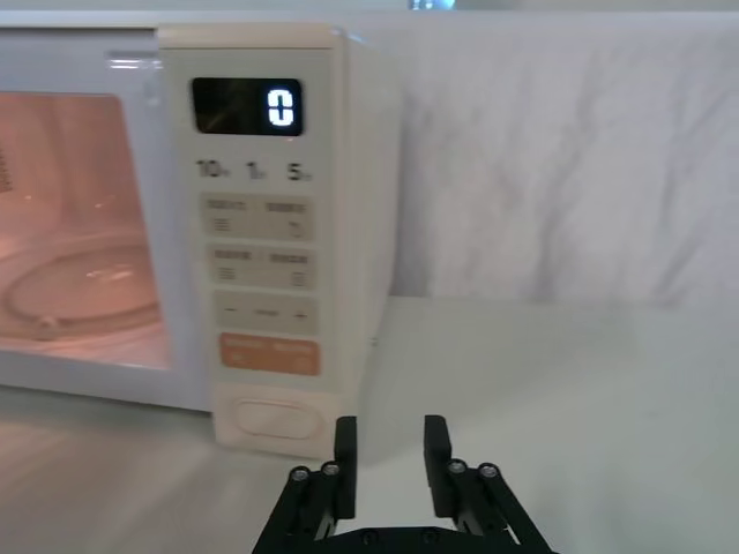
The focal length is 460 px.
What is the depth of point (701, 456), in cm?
30.4
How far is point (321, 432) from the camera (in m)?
0.275
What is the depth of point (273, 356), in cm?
25.5
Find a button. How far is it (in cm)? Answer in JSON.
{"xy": [243, 311], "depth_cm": 24.6}
